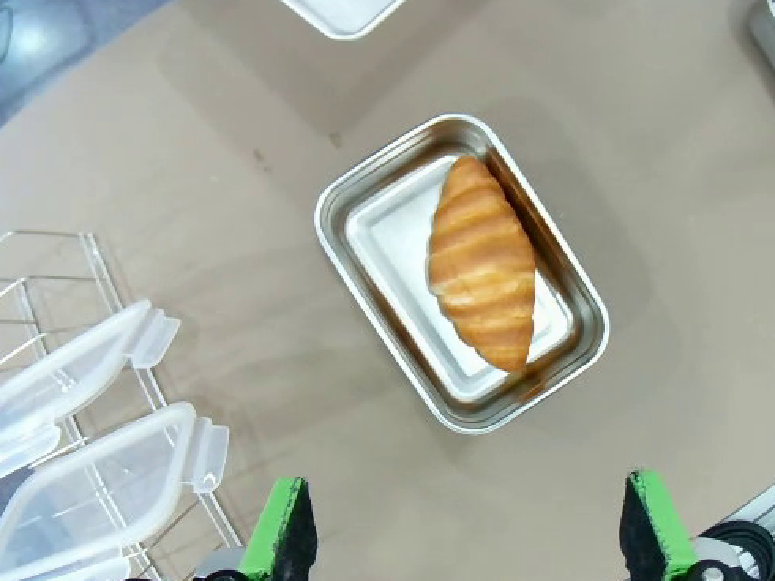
If the lid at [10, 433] gets picked up only if it is not farther from the camera than the croissant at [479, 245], does the lid get picked up? yes
Assuming the croissant and the lid were identical in real size, which would cover fewer pixels, the lid or the croissant? the croissant
From the camera's view, is it untrue that the croissant is not to the left of the lid? no
Looking from the camera, should the label 'the croissant is on the left of the lid' be rejected? yes
If the photo is revealed on screen with an upward wipe, which of the lid or the croissant shows up first? the lid
